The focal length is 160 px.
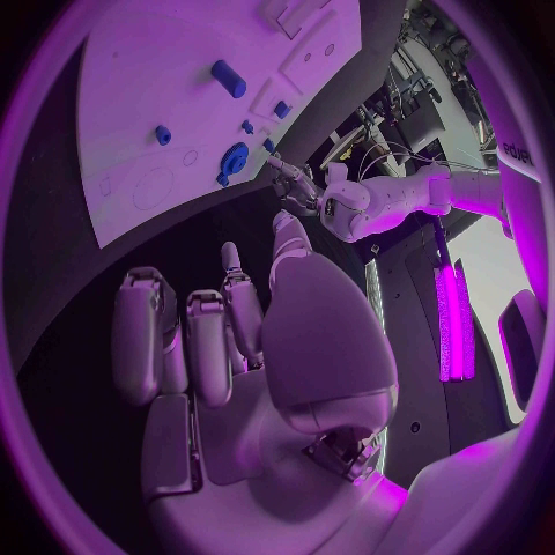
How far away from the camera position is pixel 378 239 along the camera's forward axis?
7.668 feet

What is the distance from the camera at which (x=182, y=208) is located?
0.867ft

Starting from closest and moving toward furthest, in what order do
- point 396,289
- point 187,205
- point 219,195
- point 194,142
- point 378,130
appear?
point 194,142, point 187,205, point 219,195, point 378,130, point 396,289

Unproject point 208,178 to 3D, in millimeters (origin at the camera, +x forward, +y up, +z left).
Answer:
(251, 144, 118)

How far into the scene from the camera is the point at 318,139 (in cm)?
51.8

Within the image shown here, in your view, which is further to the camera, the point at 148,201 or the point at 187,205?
the point at 187,205

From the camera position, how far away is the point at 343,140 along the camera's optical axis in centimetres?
125.5

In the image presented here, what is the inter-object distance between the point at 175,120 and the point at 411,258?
2647 millimetres

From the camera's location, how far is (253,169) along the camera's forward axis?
368mm

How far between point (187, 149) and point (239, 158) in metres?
0.11

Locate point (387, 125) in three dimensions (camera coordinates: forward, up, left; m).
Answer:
(0.849, 1.006, -0.951)

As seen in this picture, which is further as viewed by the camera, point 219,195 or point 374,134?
point 374,134

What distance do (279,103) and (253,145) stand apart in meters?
0.09

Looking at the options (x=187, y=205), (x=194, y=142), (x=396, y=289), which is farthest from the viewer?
(x=396, y=289)

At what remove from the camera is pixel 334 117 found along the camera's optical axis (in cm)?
41.1

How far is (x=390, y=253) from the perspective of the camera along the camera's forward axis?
7.222ft

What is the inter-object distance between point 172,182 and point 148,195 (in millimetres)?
39

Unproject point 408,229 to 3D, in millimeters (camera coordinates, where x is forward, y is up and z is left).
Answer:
(2028, 648, -2315)

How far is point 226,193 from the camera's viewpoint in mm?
373

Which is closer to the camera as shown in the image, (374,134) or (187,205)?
(187,205)

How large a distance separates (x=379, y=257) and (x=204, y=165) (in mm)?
2953

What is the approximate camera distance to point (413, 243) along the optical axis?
1856 mm

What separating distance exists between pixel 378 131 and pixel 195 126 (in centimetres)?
165.1
